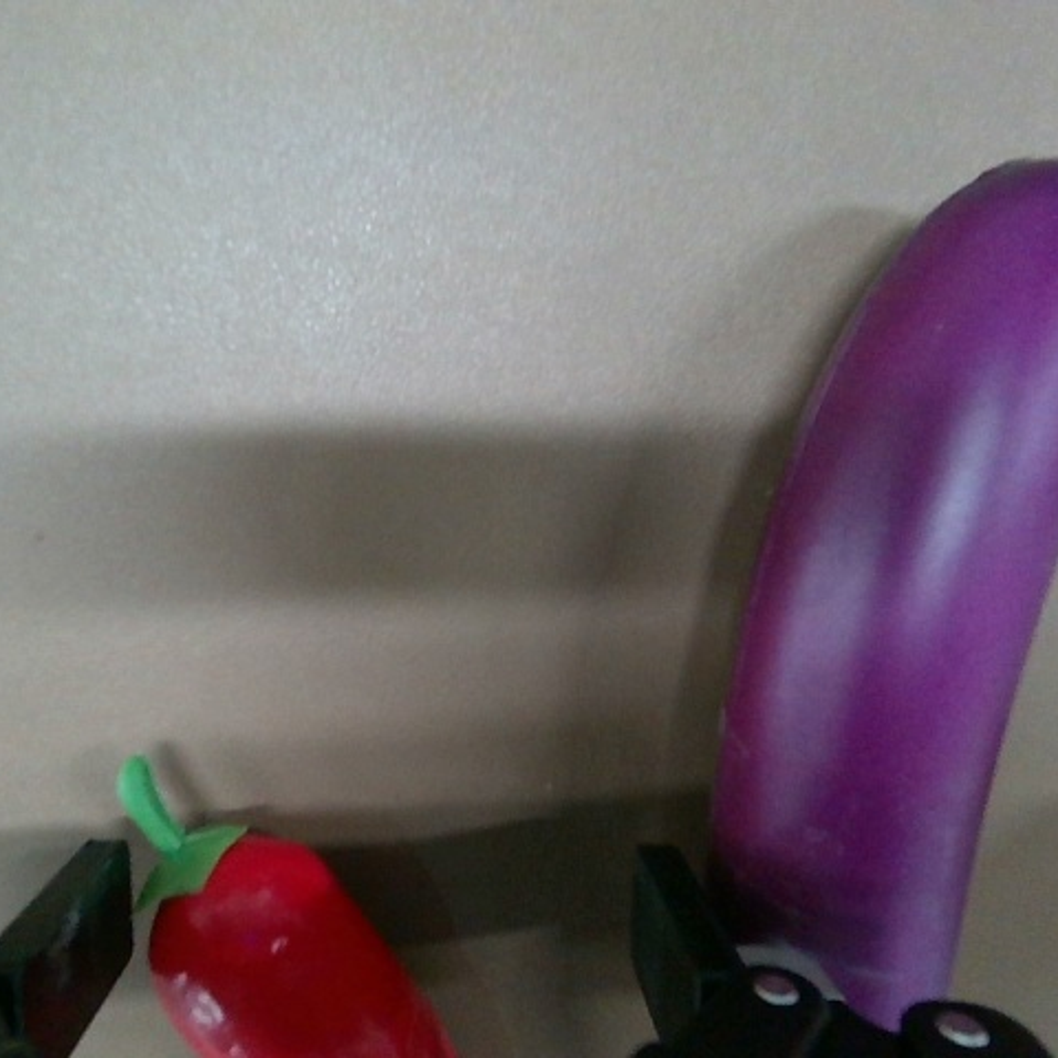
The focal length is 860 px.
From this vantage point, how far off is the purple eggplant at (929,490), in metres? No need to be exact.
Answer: 0.11 metres.
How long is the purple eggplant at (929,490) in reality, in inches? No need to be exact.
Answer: 5 inches.
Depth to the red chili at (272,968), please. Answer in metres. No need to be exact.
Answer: 0.13 metres.
